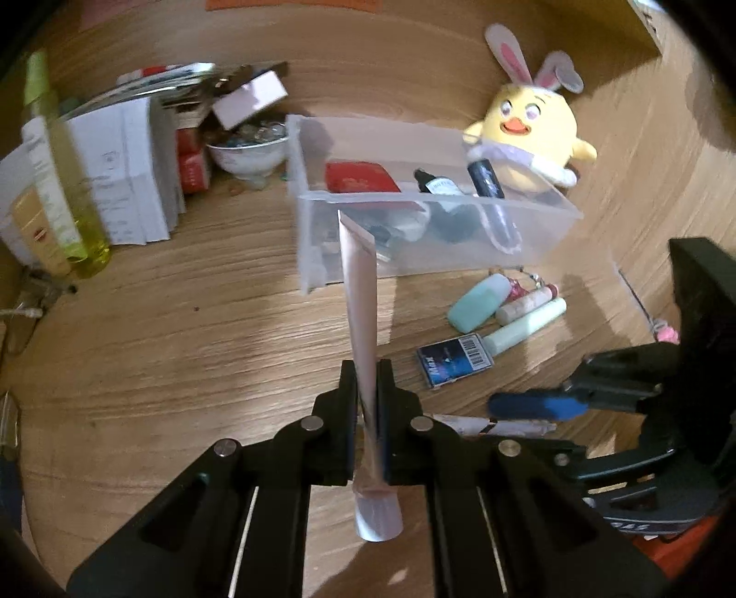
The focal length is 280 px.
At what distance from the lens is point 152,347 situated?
5.63 inches

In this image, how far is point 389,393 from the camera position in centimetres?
9.2

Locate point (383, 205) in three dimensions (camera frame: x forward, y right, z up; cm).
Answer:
(15.0, 0.9, 5.0)

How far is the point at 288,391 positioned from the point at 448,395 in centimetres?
9.3

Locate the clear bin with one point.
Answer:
(529, 258)

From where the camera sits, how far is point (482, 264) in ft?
0.76

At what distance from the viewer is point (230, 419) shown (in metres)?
0.13

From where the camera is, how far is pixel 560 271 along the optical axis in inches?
10.35

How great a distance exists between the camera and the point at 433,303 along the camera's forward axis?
204mm

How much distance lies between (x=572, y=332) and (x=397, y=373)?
0.17 metres

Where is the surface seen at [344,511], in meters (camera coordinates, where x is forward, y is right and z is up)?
(0.108, -0.011, -0.105)

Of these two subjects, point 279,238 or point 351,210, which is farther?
point 279,238

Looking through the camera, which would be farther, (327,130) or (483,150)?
(483,150)

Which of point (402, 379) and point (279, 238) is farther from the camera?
point (279, 238)

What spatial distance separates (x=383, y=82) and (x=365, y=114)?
55 millimetres

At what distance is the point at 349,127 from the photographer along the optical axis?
0.808 ft

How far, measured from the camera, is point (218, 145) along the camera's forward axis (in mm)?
224

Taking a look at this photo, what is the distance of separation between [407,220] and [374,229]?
2.1 centimetres
